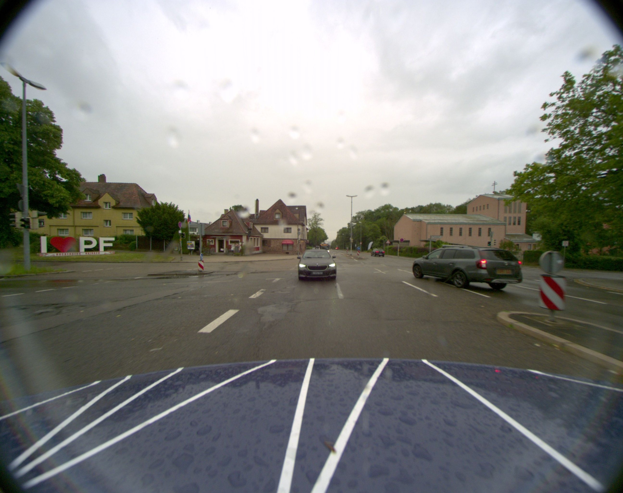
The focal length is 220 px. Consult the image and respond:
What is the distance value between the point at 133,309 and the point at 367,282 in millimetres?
8437

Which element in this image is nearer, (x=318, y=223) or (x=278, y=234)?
(x=278, y=234)

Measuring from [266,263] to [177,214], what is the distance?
51.6 ft

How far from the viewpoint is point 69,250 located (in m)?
20.5

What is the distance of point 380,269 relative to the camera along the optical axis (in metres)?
15.1

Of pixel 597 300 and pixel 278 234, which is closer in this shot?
pixel 597 300

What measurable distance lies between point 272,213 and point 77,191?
90.3 ft

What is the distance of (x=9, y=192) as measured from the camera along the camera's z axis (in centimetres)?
1874

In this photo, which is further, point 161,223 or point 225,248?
point 225,248

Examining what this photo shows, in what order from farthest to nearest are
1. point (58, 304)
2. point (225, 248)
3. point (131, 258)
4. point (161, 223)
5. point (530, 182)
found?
point (225, 248) > point (161, 223) > point (131, 258) > point (530, 182) > point (58, 304)

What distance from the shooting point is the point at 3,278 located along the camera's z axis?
1032cm

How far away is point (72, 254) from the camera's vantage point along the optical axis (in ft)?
66.9

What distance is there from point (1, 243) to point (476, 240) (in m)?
82.2

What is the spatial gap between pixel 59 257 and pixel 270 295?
903 inches

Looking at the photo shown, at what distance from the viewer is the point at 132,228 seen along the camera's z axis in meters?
34.6

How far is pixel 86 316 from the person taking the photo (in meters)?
5.46

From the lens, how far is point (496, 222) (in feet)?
190

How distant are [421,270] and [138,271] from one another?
17.8m

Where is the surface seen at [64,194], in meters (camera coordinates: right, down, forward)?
(-23.92, -5.20, 21.11)

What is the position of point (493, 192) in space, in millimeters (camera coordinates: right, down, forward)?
(54791, -17046, 66399)

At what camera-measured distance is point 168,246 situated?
29.5 metres

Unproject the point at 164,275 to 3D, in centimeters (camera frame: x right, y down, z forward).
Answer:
(-860, 152, 1266)

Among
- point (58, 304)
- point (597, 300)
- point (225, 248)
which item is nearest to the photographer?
point (58, 304)
